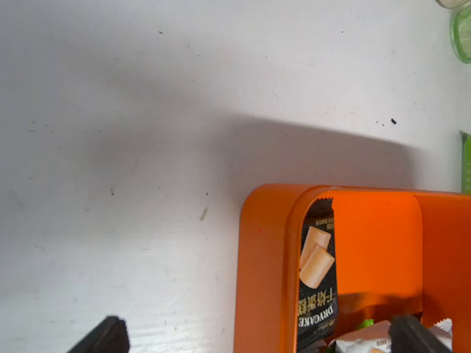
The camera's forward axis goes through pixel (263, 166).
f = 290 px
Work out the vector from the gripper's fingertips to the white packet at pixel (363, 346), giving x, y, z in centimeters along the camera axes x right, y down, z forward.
6.5, 5.7, 8.6
